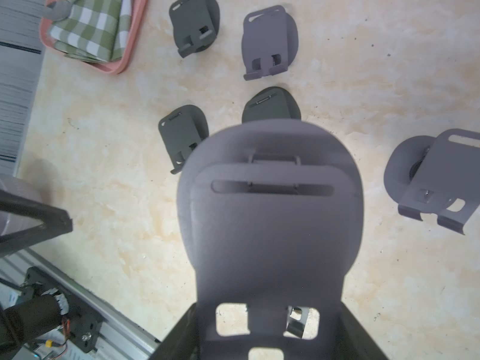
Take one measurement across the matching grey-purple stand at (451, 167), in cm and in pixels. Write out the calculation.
Real span ≈ 7.7 cm
Edge pixels: (437, 215), (463, 129)
Span in the image = sqrt((463 - 437)^2 + (215 - 129)^2) = 90 px
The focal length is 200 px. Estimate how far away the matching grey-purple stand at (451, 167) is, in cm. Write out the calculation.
Depth = focal length * real span / span in the image = 200 * 7.7 / 90 = 17.1 cm
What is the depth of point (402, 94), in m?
0.242
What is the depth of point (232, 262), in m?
0.075
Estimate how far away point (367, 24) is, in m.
0.251
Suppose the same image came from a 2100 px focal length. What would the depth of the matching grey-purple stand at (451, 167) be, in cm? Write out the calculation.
Depth = focal length * real span / span in the image = 2100 * 7.7 / 90 = 179.7 cm
